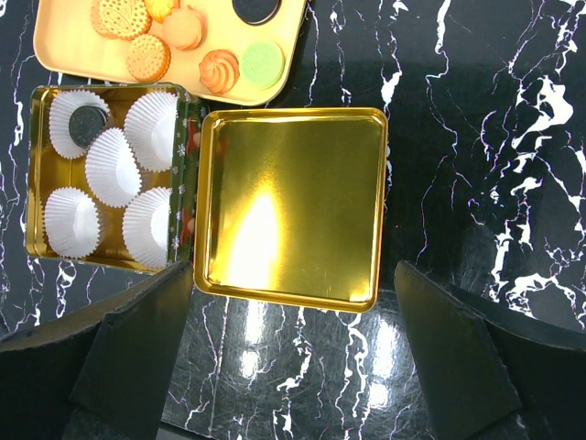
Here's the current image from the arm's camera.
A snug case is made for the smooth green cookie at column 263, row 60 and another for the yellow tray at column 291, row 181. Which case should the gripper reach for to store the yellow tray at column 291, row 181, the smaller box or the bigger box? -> the bigger box
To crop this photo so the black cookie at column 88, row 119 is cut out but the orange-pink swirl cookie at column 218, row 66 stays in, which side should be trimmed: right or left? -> left
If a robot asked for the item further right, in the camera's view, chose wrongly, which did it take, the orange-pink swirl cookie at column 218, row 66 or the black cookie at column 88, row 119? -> the black cookie
